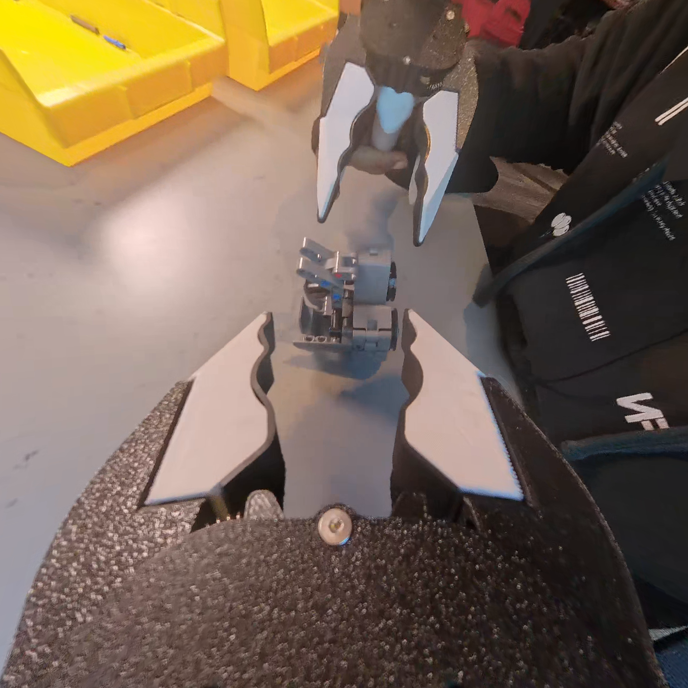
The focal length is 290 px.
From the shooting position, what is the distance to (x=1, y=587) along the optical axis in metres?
0.12

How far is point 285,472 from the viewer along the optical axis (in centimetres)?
16.7

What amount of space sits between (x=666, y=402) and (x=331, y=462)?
18.3 cm

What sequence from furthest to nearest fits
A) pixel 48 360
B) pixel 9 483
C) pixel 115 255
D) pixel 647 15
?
pixel 647 15 → pixel 115 255 → pixel 48 360 → pixel 9 483

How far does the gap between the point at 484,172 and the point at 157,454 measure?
0.47 meters

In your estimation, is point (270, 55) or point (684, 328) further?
point (270, 55)

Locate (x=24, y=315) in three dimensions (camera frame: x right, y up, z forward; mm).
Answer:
(-189, 17, 171)

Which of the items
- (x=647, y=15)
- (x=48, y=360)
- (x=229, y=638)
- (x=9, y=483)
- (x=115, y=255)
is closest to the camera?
(x=229, y=638)

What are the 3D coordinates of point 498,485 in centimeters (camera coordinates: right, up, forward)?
(3.4, -3.1, 6.3)

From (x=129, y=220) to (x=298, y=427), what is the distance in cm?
20.5

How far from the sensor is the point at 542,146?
34.1 centimetres

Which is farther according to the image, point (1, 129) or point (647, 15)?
point (647, 15)

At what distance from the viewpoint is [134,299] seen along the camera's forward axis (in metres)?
0.19

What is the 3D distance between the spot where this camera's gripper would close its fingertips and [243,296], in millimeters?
102

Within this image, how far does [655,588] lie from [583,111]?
41.3 cm

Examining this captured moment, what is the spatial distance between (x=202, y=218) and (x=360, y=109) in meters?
0.15

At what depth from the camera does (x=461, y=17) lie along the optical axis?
0.628ft

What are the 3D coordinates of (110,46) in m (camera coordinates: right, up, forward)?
(-0.254, 0.324, 0.314)

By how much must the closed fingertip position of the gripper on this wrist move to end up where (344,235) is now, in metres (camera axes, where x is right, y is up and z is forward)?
(0.000, 0.091, 0.126)

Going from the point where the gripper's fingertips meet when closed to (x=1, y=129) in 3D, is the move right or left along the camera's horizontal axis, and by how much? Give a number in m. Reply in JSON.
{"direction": "left", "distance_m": 0.261}

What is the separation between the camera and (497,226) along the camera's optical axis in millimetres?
437

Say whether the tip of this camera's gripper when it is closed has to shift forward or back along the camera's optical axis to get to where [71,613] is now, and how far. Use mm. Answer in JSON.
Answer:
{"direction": "back", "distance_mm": 108}

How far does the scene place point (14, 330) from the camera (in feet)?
0.54

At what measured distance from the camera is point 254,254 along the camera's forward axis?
24.0 centimetres

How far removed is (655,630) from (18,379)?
44.1 centimetres

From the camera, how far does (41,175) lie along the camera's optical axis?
21.9cm
